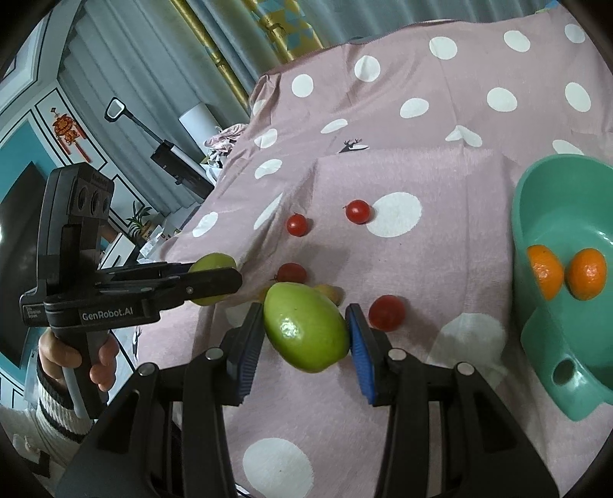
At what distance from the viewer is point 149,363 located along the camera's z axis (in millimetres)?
64

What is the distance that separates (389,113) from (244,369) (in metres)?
0.533

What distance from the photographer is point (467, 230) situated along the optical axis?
179 mm

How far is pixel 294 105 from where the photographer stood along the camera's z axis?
56.6 cm

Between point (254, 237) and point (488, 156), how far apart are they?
0.313m

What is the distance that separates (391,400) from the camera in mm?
62

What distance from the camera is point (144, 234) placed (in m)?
1.869

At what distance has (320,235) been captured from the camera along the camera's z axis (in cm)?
29.3

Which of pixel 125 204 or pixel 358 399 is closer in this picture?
pixel 358 399

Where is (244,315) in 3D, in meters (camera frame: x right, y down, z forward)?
(-0.064, 0.064, 0.222)

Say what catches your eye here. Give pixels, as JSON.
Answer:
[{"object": "green bowl", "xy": [536, 214]}]

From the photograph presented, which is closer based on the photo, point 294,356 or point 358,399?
point 294,356

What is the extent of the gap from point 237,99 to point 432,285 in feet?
4.112

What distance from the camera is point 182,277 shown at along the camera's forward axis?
133 millimetres

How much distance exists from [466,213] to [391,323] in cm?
13.4

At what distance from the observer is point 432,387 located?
62 millimetres

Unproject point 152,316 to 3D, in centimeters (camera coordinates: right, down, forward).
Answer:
(-8.3, 3.5, 10.2)

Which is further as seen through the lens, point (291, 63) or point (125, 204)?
point (125, 204)
